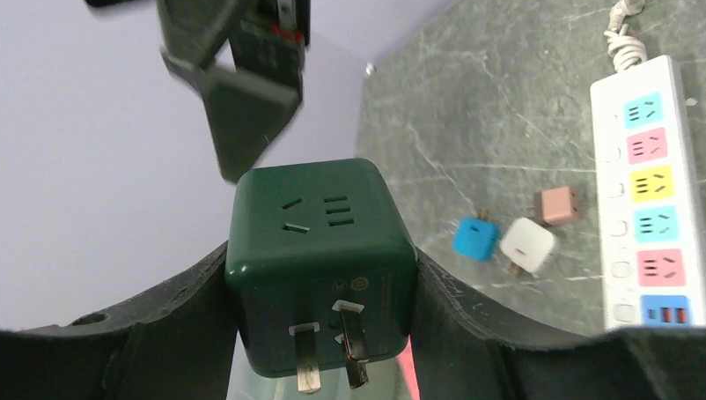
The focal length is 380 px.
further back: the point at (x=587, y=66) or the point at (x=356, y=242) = The point at (x=587, y=66).
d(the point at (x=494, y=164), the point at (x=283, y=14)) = 0.454m.
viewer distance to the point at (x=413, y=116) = 0.800m.
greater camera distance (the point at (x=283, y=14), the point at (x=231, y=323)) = The point at (x=283, y=14).
